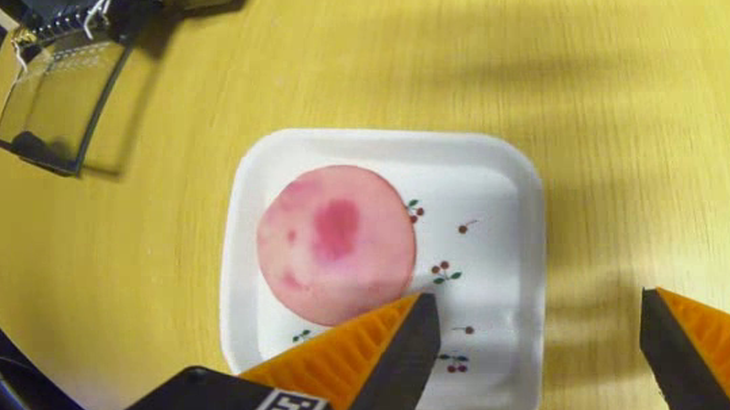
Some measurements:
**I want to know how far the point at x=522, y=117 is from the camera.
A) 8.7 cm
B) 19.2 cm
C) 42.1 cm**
B)

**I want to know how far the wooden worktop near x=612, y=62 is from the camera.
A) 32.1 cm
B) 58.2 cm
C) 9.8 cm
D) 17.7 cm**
D)

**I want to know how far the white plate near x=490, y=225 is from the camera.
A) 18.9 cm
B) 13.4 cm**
A)

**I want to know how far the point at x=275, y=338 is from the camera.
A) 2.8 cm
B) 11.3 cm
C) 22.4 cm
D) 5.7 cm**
C)

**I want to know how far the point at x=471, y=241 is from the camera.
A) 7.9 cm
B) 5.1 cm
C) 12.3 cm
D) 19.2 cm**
D)

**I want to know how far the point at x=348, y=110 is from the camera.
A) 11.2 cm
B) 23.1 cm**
B)

